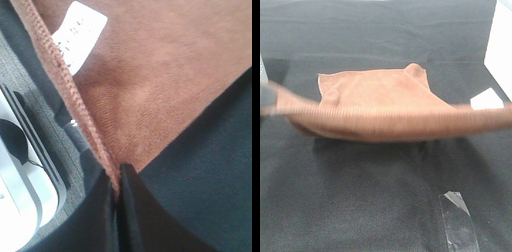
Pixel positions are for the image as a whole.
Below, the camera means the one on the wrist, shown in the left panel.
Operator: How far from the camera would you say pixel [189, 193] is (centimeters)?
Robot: 35.3 cm from the camera.
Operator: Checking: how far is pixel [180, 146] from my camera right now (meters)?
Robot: Roughly 0.358 m.
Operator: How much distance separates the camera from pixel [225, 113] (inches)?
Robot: Roughly 14.3 in.
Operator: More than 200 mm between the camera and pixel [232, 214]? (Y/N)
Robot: Y
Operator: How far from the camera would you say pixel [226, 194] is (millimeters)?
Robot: I'd say 354 mm.
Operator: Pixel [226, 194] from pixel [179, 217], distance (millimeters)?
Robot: Close to 68 mm.
